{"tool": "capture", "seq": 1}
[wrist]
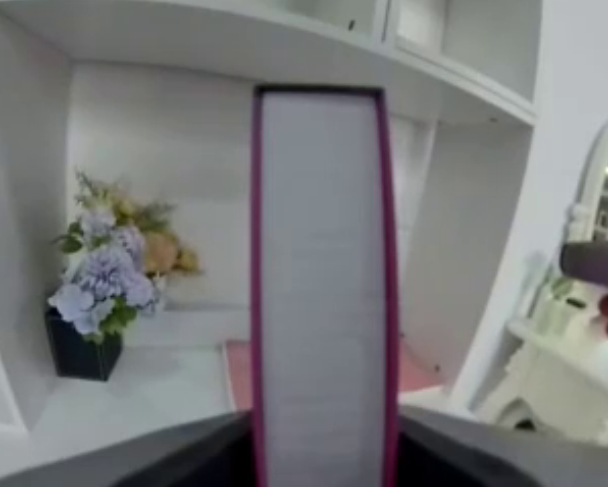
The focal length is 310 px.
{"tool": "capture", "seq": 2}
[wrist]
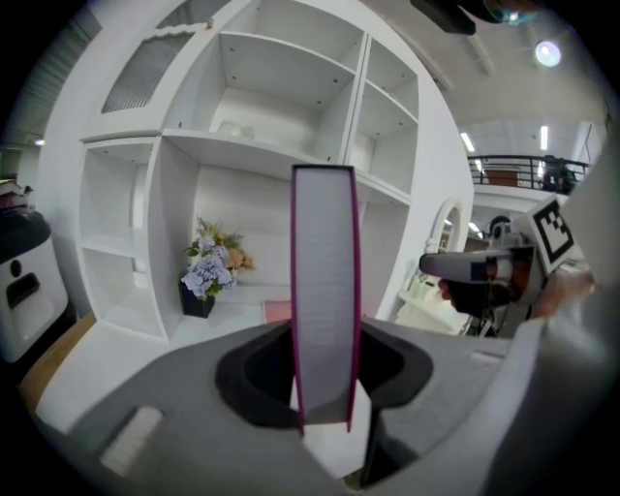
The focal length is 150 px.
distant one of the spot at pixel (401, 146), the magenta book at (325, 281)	spot at pixel (401, 146)
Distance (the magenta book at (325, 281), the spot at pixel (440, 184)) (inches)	52.7
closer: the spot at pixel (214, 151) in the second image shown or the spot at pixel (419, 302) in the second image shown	spot at pixel (214, 151) in the second image shown
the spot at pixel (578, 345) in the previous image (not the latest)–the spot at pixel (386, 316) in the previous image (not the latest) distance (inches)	43.8
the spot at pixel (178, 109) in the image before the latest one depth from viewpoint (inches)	17.8
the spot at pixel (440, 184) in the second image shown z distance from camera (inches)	34.3
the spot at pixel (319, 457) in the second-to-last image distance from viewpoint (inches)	2.9
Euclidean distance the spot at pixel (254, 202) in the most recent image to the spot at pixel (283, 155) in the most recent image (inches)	10.1
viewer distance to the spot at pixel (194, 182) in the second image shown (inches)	14.6
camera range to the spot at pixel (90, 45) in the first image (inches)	12.7
